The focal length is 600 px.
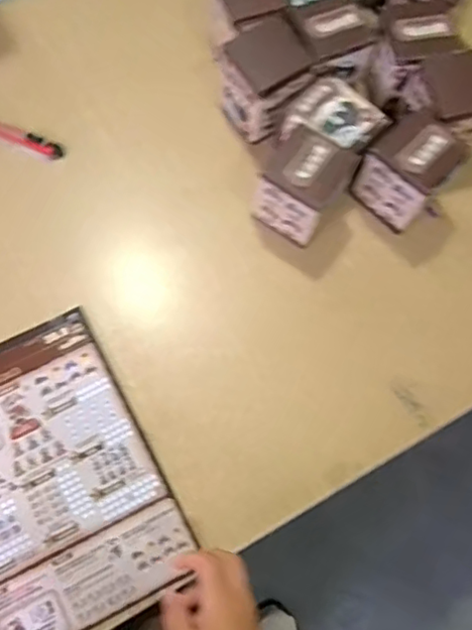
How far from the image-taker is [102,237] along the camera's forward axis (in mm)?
671

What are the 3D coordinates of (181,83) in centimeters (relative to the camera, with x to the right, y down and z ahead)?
(-6.7, -27.5, 74.5)

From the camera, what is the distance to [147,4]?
78.6 cm

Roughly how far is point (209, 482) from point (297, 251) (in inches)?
10.54

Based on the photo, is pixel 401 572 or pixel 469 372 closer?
pixel 469 372

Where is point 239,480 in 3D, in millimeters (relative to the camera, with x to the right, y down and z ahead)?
(3, 166, 593)

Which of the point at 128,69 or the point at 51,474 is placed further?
the point at 128,69

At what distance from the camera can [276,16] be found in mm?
671

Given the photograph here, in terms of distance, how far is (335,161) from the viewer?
62.4 centimetres

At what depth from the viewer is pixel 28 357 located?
0.621 metres

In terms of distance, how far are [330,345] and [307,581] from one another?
2.724 feet

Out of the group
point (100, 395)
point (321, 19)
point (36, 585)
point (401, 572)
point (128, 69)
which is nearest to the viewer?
point (36, 585)

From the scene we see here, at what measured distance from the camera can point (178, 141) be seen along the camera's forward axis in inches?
28.21

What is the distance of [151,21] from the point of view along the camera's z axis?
0.777 m

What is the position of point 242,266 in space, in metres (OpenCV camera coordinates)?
(0.006, -0.051, 0.667)

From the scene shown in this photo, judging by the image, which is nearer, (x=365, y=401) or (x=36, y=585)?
(x=36, y=585)

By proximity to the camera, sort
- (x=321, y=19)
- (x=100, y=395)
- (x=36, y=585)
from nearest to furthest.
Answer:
(x=36, y=585) → (x=100, y=395) → (x=321, y=19)

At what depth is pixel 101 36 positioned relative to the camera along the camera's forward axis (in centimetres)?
77.0

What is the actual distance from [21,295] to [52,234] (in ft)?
0.259

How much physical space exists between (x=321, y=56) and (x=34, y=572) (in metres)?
0.599

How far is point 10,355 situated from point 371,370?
1.243ft

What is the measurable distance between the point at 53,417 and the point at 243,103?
39.7 centimetres

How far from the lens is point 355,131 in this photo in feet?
2.162
